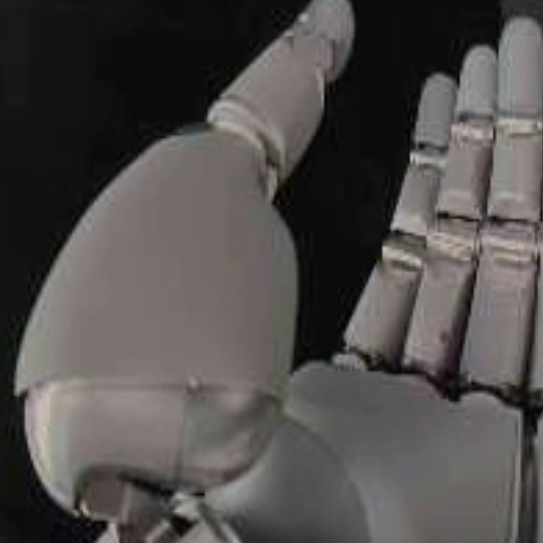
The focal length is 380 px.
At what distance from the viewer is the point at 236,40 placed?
0.59 m

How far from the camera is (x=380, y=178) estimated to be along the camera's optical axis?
55.0cm

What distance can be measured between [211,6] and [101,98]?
22.9 centimetres

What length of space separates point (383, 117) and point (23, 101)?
638mm

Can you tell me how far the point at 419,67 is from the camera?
1.876 feet

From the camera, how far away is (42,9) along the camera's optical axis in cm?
60.9

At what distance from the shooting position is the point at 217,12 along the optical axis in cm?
59.3

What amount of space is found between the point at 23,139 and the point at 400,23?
2.270 feet

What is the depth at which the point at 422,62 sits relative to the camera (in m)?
0.57

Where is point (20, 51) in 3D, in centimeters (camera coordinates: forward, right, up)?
(60.5, -49.5, 30.3)

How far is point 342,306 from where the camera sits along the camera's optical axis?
52.6 centimetres

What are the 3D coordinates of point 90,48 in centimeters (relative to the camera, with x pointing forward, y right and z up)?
(59.7, -33.4, 29.7)

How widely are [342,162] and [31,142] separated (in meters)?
0.53

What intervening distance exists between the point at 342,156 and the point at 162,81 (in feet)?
1.02

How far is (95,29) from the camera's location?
60.0 centimetres

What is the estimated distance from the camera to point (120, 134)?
583mm

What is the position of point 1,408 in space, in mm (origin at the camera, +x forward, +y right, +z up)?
(559, -442, -202)

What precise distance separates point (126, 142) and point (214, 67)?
17.4 cm
